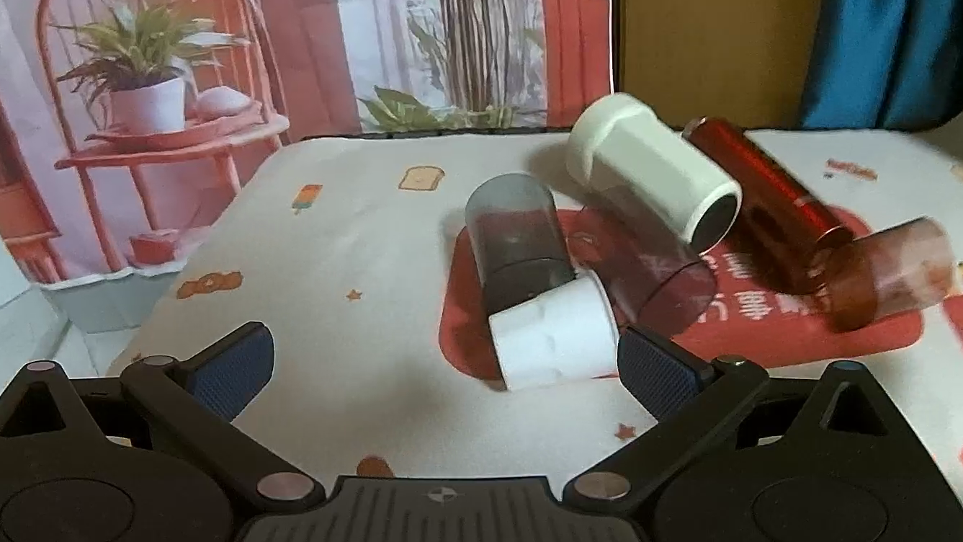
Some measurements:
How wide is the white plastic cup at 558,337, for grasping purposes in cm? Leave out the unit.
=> 6.7
